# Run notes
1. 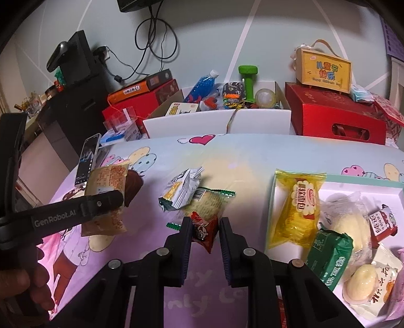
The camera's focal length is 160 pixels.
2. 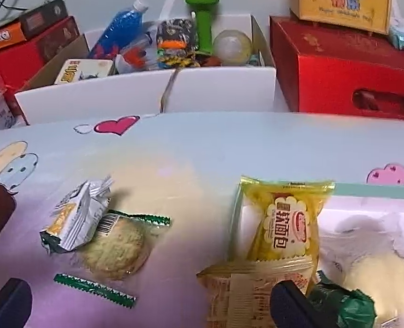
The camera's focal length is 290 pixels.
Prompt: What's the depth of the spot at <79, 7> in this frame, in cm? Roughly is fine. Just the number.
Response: 58

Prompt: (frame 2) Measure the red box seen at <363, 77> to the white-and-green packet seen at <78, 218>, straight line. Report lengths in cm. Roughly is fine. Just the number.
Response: 42

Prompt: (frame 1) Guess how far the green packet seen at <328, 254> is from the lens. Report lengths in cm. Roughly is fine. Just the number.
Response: 8

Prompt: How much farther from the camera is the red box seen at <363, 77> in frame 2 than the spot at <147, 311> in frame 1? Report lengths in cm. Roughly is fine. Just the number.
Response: 34

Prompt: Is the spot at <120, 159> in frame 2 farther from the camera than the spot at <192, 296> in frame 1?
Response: yep

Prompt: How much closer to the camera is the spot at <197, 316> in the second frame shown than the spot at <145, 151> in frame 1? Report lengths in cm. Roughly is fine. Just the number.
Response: 19

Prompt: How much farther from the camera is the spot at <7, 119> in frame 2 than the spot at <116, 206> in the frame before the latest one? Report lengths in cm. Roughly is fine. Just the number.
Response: 37

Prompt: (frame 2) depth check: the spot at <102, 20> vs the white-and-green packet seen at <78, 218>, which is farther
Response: spot at <102, 20>

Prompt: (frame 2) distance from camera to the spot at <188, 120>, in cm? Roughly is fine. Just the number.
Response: 35

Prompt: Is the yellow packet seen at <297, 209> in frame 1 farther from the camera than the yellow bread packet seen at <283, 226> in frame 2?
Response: nope

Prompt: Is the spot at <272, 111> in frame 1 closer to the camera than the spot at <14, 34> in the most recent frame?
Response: yep

